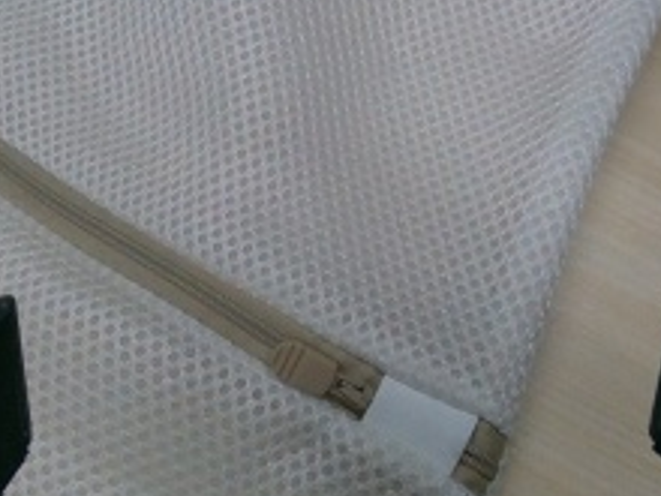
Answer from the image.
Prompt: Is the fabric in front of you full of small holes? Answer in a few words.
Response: Yes, it's a mesh.

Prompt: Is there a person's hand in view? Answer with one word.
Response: No

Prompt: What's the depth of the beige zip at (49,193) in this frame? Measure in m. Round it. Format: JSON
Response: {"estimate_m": 0.19}

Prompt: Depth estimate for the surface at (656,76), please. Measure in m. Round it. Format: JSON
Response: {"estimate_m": 0.21}

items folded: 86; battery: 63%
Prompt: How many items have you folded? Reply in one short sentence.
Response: I have folded 86 items.

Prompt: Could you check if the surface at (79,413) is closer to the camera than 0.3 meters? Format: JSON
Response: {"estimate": true}

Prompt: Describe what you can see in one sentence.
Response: A white mesh fabric item with a beige zip and a small white patch near the zip's end lies on a light wood-look surface, with dark gripper parts at the left and right edges.

